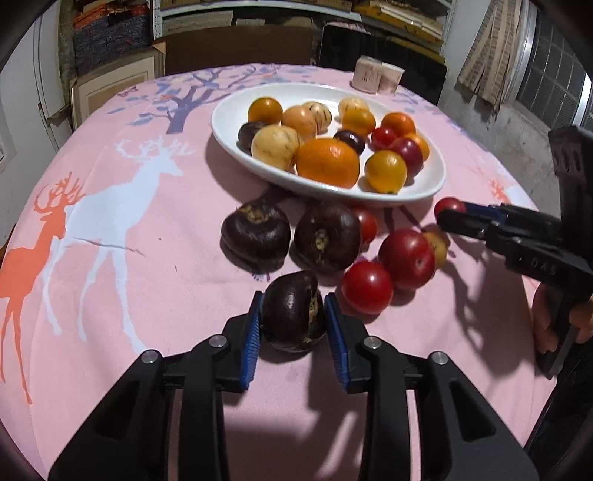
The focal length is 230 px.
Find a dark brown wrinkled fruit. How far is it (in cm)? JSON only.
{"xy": [291, 314], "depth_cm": 9.5}
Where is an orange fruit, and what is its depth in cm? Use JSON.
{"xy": [328, 161], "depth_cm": 14.4}
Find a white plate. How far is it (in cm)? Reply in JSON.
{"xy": [229, 114], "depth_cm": 21.1}
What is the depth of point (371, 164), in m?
0.169
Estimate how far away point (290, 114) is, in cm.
18.4
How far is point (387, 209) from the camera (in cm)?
18.5
